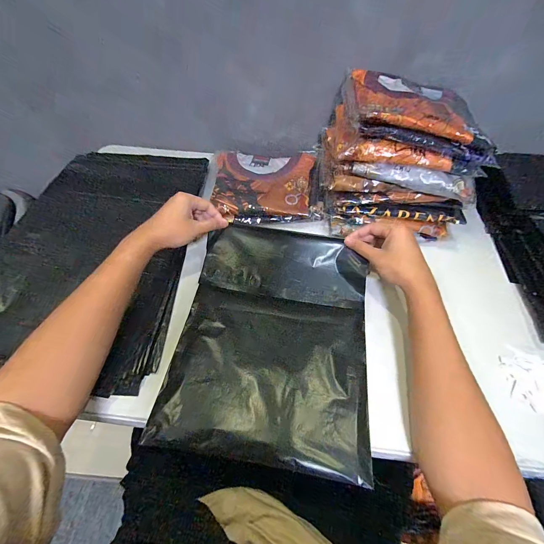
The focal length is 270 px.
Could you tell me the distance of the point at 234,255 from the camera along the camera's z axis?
0.483 m

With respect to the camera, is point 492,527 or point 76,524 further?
point 76,524

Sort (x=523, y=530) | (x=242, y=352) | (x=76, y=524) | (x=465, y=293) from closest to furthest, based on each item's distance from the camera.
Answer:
(x=523, y=530), (x=242, y=352), (x=465, y=293), (x=76, y=524)

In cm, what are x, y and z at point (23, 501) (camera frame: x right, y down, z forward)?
(-20.6, 19.0, 22.7)

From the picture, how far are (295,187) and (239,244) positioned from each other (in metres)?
0.183

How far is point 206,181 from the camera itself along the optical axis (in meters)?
0.613

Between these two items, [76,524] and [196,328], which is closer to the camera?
[196,328]

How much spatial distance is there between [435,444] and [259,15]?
0.709 m

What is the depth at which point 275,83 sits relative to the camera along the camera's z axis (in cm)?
58.2

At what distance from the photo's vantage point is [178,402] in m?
0.365

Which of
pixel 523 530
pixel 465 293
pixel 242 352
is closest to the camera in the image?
pixel 523 530

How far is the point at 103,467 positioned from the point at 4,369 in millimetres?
982

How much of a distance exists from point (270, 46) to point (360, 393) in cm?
63.6

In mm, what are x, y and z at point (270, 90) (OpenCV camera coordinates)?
(-4, -390, 591)

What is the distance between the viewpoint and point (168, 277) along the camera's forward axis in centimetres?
47.2

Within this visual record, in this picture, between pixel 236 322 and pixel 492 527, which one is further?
pixel 236 322

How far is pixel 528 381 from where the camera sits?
0.386 meters

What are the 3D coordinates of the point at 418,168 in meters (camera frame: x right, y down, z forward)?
(0.236, -0.167, 0.443)

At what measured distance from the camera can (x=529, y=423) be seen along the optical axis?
0.367m

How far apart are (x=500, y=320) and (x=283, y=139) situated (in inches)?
22.53

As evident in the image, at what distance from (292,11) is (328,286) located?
19.87 inches

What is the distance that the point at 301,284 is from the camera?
0.469 m

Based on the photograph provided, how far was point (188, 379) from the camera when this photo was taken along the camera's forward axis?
1.248 ft
